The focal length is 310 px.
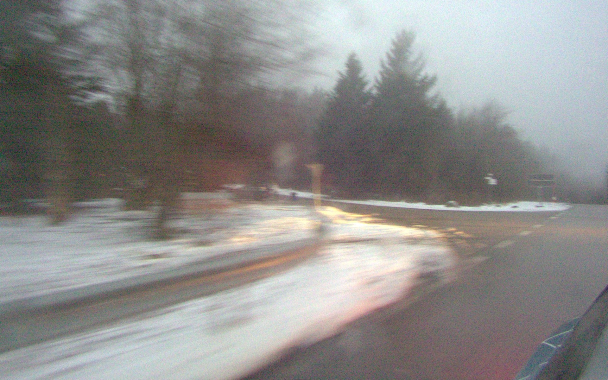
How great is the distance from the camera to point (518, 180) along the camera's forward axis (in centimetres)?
6288

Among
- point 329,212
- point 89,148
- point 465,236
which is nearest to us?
point 465,236

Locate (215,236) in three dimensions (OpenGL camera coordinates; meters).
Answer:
(-2.30, -1.30, -8.54)

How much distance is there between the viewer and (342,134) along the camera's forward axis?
136 feet

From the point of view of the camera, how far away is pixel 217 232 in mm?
8952

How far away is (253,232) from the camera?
9.29m

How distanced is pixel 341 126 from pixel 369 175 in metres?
7.05

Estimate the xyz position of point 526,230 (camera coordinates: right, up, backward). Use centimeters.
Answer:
(772, -145, -1071)

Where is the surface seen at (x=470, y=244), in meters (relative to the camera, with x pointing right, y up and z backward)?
(4.34, -1.43, -7.99)

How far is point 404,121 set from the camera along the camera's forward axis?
123 ft

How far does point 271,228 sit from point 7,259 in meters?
6.18

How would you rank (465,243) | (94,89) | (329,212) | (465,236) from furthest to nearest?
(329,212), (465,236), (465,243), (94,89)

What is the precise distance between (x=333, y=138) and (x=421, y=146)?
35.8ft

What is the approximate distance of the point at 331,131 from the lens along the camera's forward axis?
134ft

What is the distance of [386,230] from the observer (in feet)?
33.8

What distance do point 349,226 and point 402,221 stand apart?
12.7ft

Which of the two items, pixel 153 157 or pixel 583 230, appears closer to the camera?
pixel 153 157

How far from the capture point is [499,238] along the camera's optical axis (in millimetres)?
9154

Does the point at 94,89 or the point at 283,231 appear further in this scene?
the point at 283,231

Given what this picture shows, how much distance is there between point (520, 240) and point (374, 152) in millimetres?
29879

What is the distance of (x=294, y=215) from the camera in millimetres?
13923

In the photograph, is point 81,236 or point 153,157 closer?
point 153,157

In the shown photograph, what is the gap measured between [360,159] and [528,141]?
893 inches
